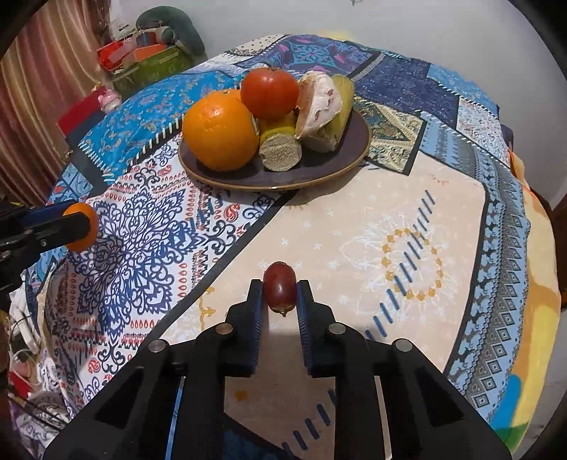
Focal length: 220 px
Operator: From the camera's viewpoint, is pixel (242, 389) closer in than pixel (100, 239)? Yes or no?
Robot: Yes
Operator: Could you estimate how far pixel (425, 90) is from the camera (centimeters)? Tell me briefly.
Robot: That's 27.4 centimeters.
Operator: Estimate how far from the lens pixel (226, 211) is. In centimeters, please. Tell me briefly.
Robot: About 16.3 centimeters.
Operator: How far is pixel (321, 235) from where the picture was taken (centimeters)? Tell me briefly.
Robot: 14.6 centimeters, roughly.
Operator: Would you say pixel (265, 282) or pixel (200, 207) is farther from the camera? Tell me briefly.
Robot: It's pixel (200, 207).
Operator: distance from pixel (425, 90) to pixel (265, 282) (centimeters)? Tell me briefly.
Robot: Roughly 44.4 centimeters in a straight line.
